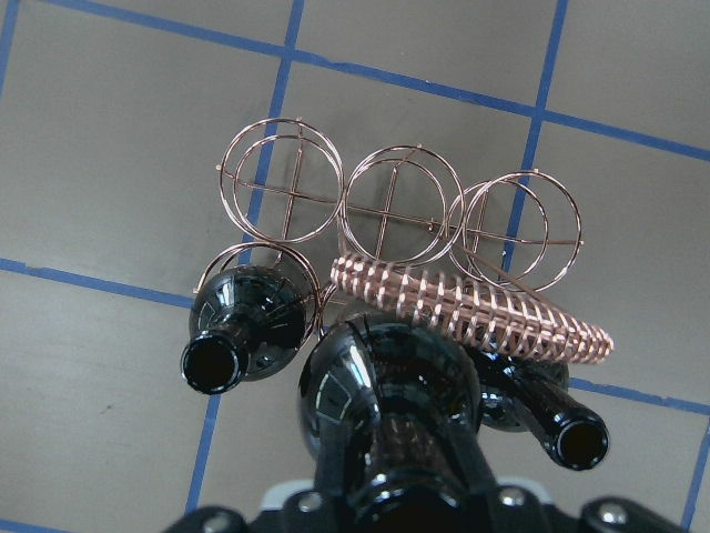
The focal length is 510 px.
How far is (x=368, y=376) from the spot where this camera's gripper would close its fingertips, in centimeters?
3.0

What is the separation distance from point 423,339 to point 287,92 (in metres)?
0.34

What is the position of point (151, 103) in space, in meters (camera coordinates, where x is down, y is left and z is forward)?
(-0.143, 0.188, 0.459)

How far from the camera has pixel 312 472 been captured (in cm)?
48.7

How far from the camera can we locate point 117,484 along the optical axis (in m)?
0.48

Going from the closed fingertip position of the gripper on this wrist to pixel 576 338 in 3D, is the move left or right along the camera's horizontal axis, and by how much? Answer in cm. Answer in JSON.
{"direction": "right", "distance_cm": 5.7}

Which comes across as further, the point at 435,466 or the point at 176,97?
the point at 176,97

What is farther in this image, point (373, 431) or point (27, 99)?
point (27, 99)

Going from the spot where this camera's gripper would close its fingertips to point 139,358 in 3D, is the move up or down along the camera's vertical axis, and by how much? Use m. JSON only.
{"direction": "down", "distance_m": 0.027}

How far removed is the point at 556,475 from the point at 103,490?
1.419ft

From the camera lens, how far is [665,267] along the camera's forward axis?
49.3 centimetres

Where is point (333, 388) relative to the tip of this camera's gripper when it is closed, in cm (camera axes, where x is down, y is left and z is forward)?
(-1.5, 2.1, 2.6)

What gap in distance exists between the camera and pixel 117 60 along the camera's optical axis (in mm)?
455

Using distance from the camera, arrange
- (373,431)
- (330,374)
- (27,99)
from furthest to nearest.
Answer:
1. (27,99)
2. (330,374)
3. (373,431)

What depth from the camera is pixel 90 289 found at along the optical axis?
18.34 inches

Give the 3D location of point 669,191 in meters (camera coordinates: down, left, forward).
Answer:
(-0.068, -0.294, 0.489)

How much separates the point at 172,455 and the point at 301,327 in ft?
0.85

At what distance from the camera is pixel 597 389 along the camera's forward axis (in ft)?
1.63

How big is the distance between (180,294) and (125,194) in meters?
0.10

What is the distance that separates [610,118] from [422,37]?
0.19m

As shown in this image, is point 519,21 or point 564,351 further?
point 519,21

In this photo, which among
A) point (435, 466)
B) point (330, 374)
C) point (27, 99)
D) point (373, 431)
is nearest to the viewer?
point (435, 466)

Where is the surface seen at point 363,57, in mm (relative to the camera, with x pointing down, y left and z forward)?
(-187, -1, 466)

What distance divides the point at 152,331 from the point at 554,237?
38.5 centimetres

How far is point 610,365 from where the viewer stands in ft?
1.63

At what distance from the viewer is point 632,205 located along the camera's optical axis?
48.7cm

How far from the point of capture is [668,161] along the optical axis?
487 mm
